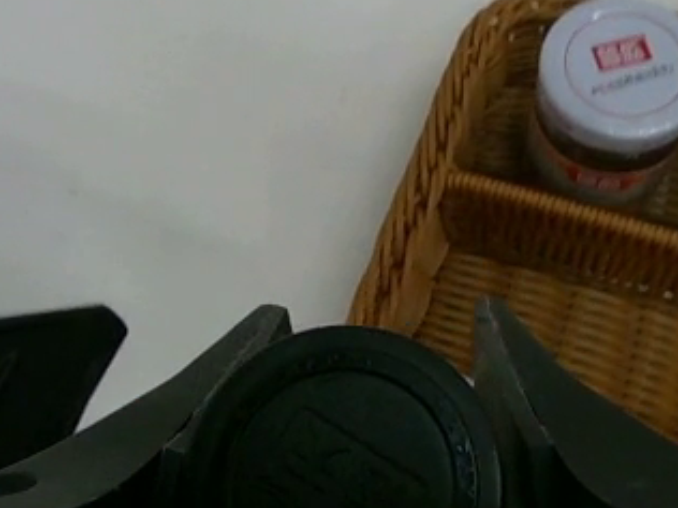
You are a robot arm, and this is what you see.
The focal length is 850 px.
- Work out how far point (370, 31) is from the white-lidded jar near (621, 88).
Options: 9.9 cm | 18.6 cm
- 18.6 cm
- Find which of the white-lidded jar near (621, 88) and point (172, 436) lies farther from the camera.
Options: the white-lidded jar near (621, 88) | point (172, 436)
- the white-lidded jar near (621, 88)
- does the wicker tray near (425, 206) sit further than 10 cm away from the lens
Options: Yes | No
- Yes
- what depth is point (318, 112) at
Options: 43.2 cm | 23.1 cm | 81.1 cm | 152.2 cm
- 43.2 cm
- I'd like the distance from the camera to point (159, 277).
Options: 27.5 cm | 41.1 cm | 61.3 cm
- 41.1 cm
